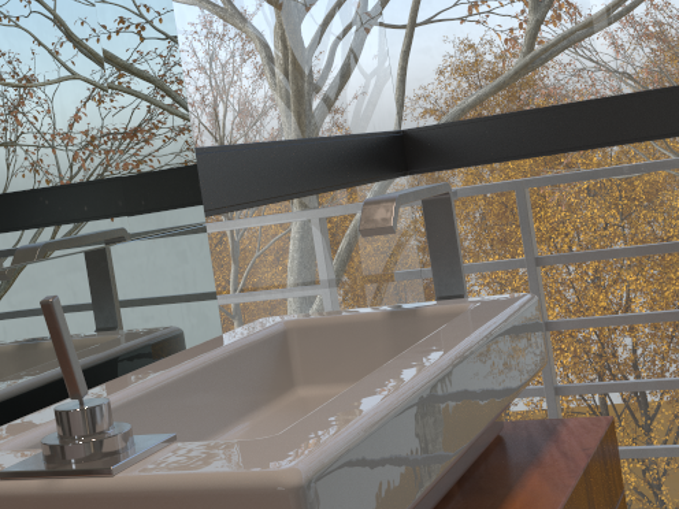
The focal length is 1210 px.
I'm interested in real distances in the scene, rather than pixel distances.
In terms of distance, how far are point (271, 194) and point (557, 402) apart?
5.25m

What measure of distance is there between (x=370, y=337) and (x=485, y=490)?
30 centimetres

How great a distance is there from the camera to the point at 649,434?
180 feet

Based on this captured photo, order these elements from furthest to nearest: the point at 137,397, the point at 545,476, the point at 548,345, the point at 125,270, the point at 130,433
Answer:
the point at 548,345
the point at 125,270
the point at 545,476
the point at 137,397
the point at 130,433

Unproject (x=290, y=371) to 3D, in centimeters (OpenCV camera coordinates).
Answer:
(-6, 14, 145)

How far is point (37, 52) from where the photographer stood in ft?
3.91

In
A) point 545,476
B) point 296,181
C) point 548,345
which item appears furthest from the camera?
point 548,345

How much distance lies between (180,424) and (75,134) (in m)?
0.32

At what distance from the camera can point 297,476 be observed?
0.73 m

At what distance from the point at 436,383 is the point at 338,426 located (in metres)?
0.18

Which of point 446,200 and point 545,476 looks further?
point 446,200

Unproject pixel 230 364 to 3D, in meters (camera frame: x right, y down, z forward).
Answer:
(-0.12, 0.12, 1.30)

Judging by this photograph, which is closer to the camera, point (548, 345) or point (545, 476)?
point (545, 476)

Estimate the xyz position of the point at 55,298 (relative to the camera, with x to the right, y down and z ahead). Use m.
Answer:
(-0.19, 0.03, 0.80)

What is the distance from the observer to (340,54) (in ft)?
14.0

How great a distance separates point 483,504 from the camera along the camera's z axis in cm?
113

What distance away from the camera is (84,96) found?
1.27 meters

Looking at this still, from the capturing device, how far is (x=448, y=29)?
4.80 metres

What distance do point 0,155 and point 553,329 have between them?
6.07 metres

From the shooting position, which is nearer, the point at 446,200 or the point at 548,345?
the point at 446,200

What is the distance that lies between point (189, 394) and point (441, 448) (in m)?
0.32

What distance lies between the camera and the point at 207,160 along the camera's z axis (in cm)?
162

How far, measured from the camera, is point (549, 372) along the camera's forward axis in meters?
6.55
